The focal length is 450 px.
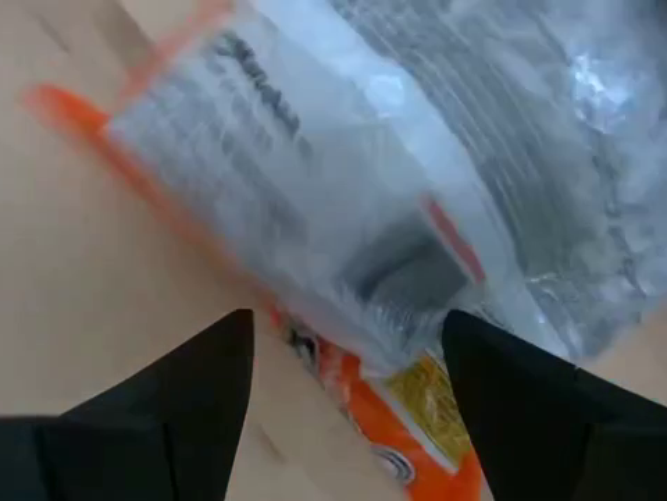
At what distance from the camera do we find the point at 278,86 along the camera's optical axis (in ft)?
0.27

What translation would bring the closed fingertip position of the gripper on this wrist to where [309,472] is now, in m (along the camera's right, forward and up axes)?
(-0.011, 0.005, -0.038)

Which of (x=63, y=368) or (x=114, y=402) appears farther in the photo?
(x=63, y=368)

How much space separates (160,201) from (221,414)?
51mm

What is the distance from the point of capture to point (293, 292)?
90 millimetres

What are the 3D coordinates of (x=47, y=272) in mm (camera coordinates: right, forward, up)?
(-65, 99, -5)

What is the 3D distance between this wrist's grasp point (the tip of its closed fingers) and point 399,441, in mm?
33

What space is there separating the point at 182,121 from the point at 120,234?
34 mm

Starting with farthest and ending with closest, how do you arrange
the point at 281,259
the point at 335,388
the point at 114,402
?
the point at 335,388 > the point at 281,259 > the point at 114,402

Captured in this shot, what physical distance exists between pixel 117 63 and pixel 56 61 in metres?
0.01

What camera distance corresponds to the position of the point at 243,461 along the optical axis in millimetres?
111

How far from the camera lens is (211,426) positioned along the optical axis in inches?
2.85

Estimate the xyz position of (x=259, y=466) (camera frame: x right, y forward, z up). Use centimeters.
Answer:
(-1.9, 11.2, -5.5)

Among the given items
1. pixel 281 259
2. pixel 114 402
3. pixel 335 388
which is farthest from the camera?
pixel 335 388

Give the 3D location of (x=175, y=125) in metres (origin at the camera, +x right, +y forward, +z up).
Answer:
(-0.030, 0.084, 0.024)

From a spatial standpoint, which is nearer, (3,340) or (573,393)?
(573,393)

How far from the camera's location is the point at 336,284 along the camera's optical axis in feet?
0.29

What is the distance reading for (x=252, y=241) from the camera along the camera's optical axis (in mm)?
87

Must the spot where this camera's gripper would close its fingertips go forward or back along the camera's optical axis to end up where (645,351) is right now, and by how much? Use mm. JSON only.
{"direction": "forward", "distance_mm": 24}

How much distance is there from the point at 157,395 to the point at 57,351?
0.05 metres

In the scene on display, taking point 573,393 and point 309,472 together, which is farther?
point 309,472

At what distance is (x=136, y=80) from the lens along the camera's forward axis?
0.10 meters

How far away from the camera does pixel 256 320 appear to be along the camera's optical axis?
0.11 meters

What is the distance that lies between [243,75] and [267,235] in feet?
0.10

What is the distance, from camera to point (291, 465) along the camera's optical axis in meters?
0.11

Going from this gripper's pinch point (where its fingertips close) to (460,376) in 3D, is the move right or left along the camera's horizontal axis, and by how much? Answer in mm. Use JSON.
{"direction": "right", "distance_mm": 22}
